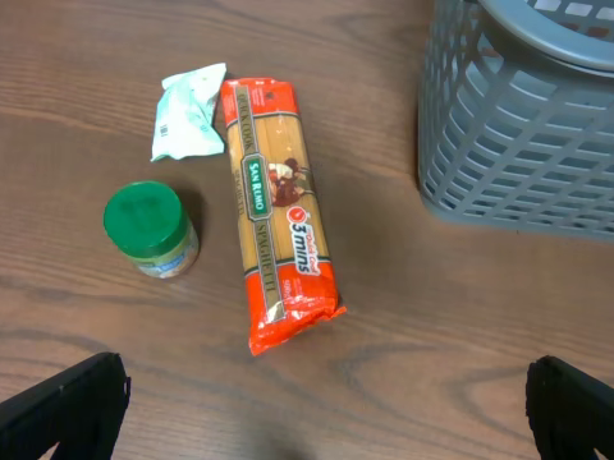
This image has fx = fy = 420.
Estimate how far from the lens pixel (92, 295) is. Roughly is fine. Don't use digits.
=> forty-one centimetres
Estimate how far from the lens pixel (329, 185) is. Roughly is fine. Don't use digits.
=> forty-seven centimetres
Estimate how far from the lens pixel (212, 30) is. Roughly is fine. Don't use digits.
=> fifty-seven centimetres
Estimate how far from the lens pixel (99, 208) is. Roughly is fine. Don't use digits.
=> forty-five centimetres
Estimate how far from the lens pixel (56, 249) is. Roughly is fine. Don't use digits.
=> forty-three centimetres
